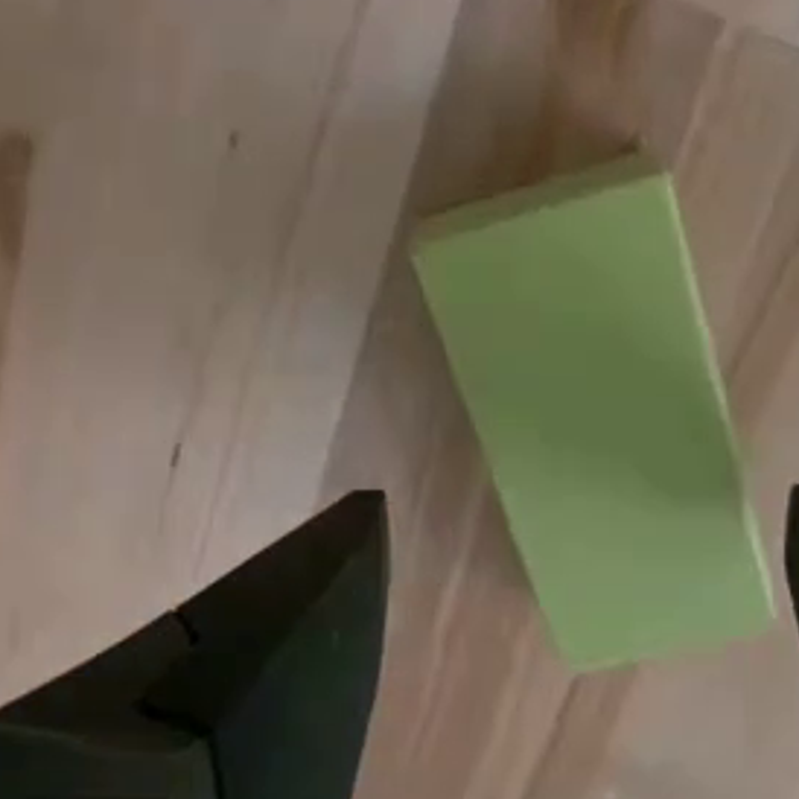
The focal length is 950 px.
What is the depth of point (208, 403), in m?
0.126
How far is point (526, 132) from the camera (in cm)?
11.3
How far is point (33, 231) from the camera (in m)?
0.118
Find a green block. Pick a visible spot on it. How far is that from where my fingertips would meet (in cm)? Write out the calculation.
Where the fingertips would meet: pixel (605, 523), depth: about 10.9 cm
Green block: pixel (555, 269), depth: about 10.4 cm
Ahead = object depth - fingertip depth = 10.4 - 10.9 = -0.5 cm
Right of the fingertips: about -0.6 cm
Down from the fingertips: about -2.9 cm
Total distance = sqrt(ahead^2 + right^2 + down^2) = sqrt((-0.5)^2 + (-0.6)^2 + (-2.9)^2) = 3.0 cm
